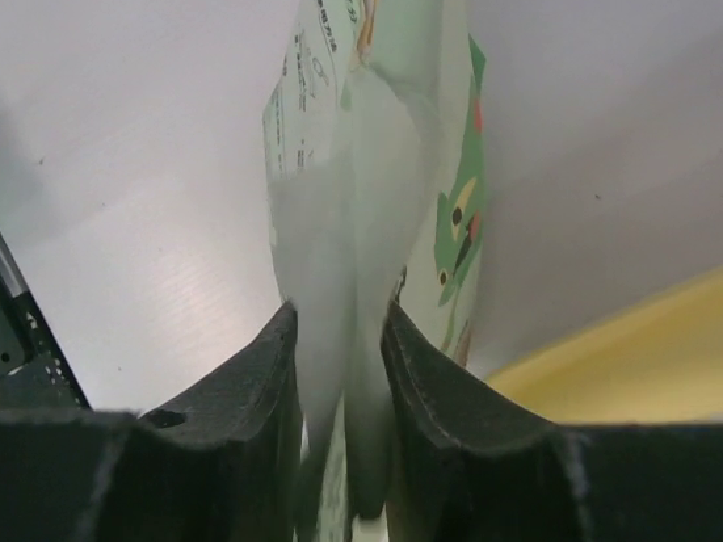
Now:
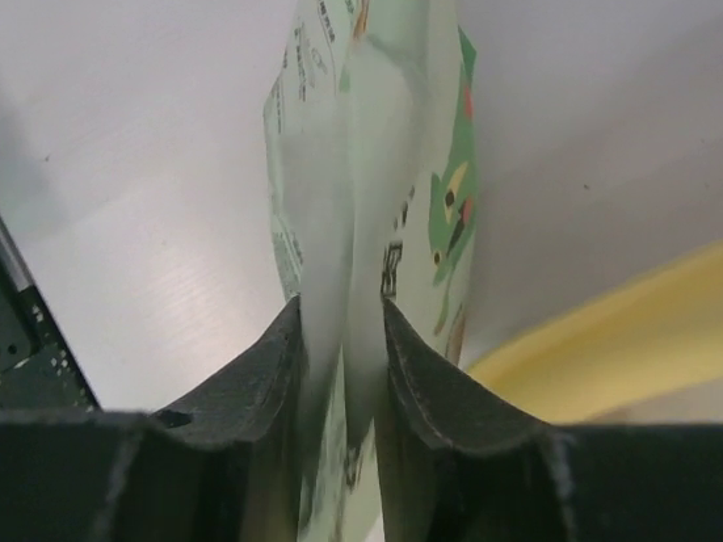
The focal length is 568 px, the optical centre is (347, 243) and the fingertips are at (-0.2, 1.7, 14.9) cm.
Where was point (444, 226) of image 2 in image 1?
[450, 244]
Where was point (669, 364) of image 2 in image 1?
[687, 392]
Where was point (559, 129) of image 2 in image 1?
[571, 136]
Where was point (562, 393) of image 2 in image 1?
[575, 412]
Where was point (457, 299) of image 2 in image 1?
[463, 317]
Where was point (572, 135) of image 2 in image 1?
[584, 143]
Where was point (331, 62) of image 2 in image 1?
[332, 73]
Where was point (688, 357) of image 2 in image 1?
[706, 387]
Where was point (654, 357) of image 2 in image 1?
[671, 384]
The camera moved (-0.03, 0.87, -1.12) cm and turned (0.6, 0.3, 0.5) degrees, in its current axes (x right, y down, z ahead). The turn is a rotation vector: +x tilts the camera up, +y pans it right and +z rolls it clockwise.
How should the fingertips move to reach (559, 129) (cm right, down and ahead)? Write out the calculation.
Match in image 1: (571, 136)
Lens distortion: small, but there's too little parallax to triangulate reliably
Depth by eye: about 34.1 cm
Right of the camera = (x - centre x) * depth / focal length = (559 - 347) * 34.1 / 568 = 12.7 cm
Down from the camera = (y - centre y) * depth / focal length = (129 - 243) * 34.1 / 568 = -6.8 cm
From the fingertips = (right, down, depth) - fingertips = (12.7, -6.8, 34.1) - (-0.2, 1.7, 14.9) = (12.9, -8.5, 19.2) cm
Would the fingertips close on that exact spot? no
